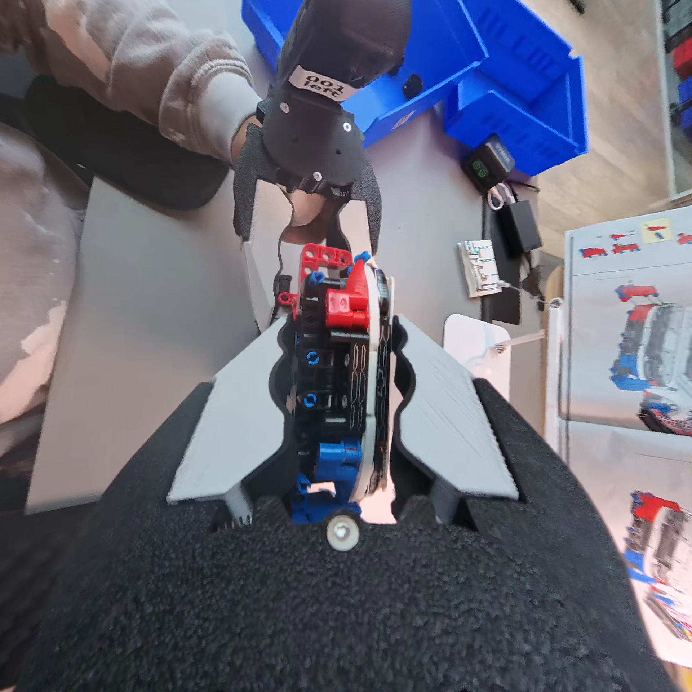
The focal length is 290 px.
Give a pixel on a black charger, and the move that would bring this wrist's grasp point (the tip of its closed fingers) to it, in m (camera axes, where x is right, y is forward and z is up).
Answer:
(518, 224), offset (0.339, 0.416, 0.223)

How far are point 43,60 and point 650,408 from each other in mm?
662

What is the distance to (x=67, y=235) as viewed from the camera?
0.914 feet

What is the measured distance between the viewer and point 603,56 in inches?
97.36

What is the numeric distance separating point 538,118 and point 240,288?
764 mm

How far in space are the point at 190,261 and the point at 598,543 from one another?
385 mm

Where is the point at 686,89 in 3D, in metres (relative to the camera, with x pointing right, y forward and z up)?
(3.643, 3.111, 2.751)

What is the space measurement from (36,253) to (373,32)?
0.307 metres

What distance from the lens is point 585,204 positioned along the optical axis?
2.102 m

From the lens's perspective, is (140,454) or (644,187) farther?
(644,187)

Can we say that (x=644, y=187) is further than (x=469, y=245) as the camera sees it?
Yes

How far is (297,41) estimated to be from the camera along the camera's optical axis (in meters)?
0.146

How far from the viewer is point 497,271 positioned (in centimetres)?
56.2

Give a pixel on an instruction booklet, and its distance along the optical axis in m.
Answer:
[636, 337], 0.312 m

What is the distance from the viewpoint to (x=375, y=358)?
117 millimetres

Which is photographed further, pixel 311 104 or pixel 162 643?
pixel 311 104

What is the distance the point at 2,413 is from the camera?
0.815 ft

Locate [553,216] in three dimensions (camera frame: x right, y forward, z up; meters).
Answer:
(1.346, 1.885, 0.841)

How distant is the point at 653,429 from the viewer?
0.289 metres
